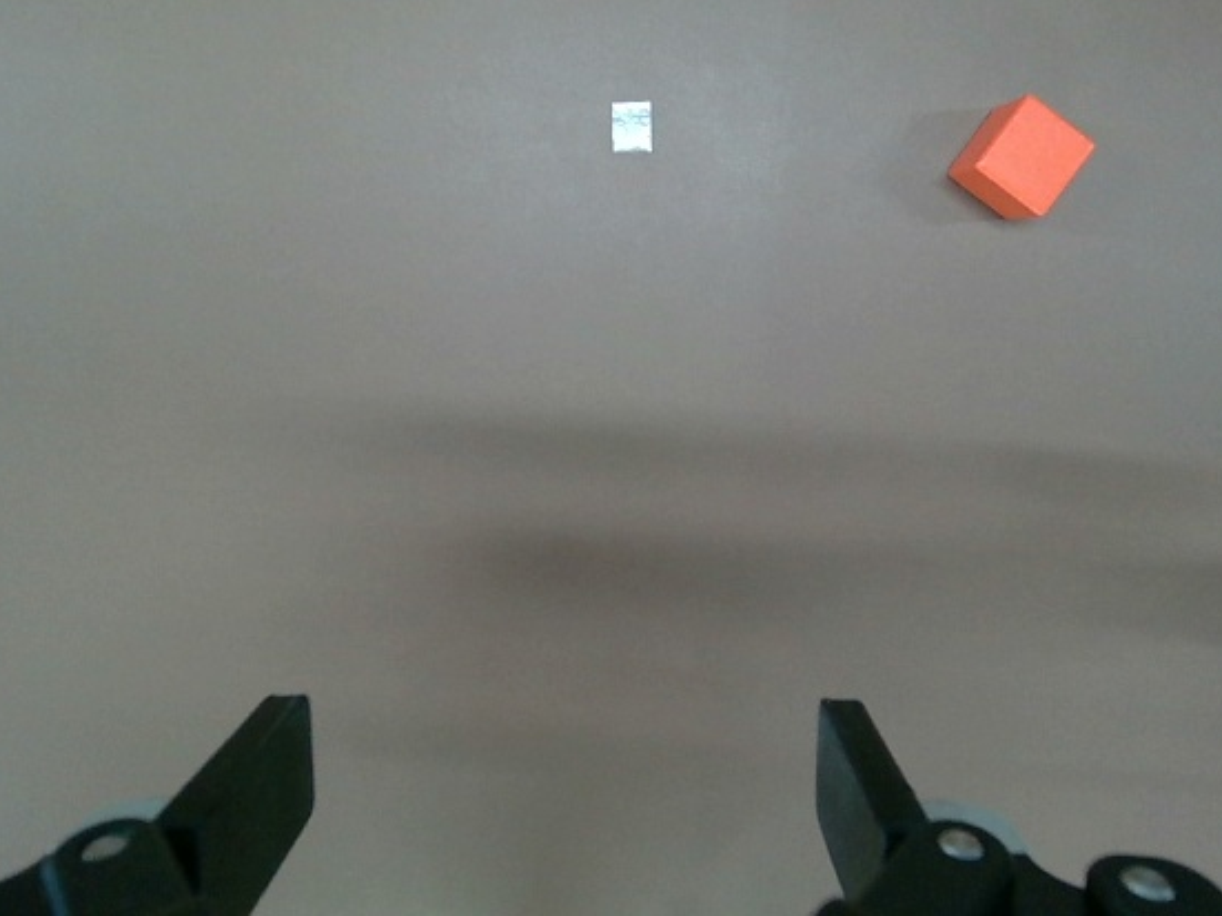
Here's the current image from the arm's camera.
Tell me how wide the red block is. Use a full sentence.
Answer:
The span of the red block from edge to edge is 5.8 centimetres.
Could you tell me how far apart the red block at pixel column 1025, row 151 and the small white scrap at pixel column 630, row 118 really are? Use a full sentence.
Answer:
The small white scrap at pixel column 630, row 118 lies at a distance from the red block at pixel column 1025, row 151 of about 22.8 centimetres.
